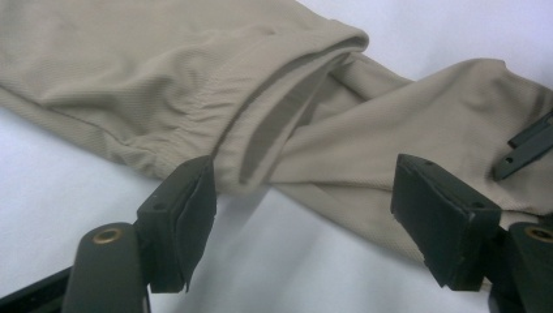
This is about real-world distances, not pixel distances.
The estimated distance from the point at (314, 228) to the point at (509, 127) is 13.7 centimetres.
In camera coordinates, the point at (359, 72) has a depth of 17.2 centimetres.
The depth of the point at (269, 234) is 12.6 centimetres.
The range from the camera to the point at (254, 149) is 12.7 centimetres.
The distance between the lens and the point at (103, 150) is 12.8 centimetres.
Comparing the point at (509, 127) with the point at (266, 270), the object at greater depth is the point at (509, 127).
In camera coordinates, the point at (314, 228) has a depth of 13.1 centimetres.
